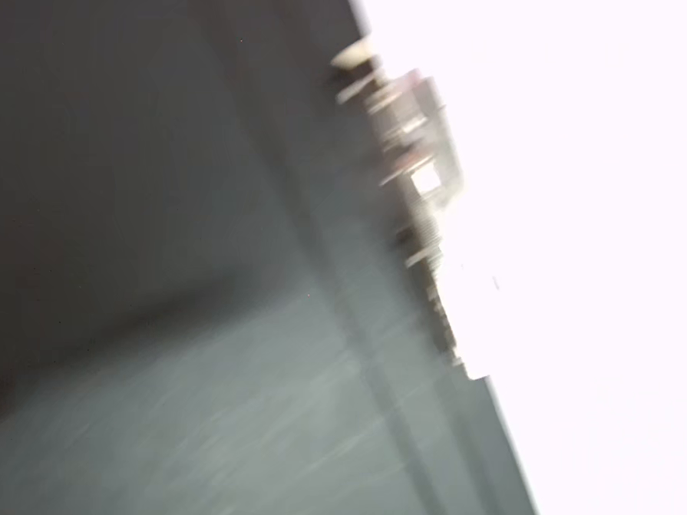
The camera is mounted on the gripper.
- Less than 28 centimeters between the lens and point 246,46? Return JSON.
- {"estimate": true}
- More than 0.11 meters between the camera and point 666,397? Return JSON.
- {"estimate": true}
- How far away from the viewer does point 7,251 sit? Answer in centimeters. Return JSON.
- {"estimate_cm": 10.7}
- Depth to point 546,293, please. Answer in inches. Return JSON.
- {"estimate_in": 7.6}
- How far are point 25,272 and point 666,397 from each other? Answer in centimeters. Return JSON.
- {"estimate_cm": 25.4}
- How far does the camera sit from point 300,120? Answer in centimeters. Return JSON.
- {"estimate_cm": 13.8}
